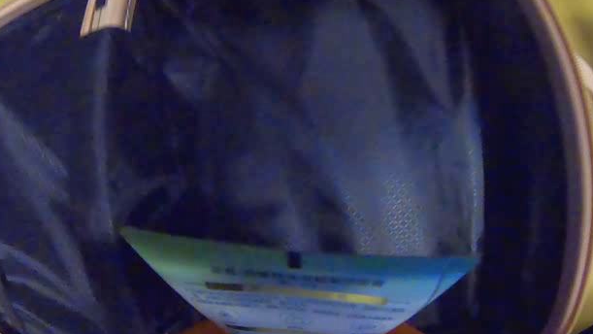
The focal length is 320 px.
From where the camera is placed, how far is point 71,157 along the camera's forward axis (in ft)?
0.393

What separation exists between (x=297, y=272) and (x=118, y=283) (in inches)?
4.01

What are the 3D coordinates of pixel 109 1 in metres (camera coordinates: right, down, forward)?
(-0.110, -0.109, 0.132)

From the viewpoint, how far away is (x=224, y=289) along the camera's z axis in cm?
6.4

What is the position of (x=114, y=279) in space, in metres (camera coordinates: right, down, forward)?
(-0.082, 0.057, 0.113)

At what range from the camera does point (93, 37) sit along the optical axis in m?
0.127

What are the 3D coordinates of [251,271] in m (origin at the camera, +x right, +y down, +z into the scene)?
(-0.009, 0.025, 0.061)

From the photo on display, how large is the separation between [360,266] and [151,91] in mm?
161

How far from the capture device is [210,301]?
0.068 metres

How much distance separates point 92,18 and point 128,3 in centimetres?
2.4

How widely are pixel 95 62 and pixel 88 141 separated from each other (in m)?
0.047

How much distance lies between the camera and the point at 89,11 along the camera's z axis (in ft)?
0.432

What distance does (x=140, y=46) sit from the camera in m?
0.155

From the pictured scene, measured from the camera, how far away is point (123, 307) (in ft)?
0.373

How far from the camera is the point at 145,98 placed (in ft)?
0.513

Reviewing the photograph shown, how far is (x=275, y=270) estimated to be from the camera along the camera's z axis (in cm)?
6.1
